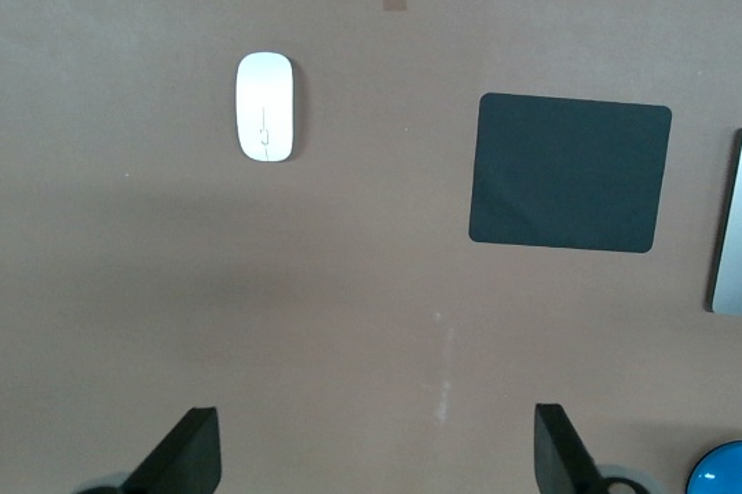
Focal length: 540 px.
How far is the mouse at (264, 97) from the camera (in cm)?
55.5
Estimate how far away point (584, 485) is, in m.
0.112
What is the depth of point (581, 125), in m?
0.571
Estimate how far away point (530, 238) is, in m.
0.593
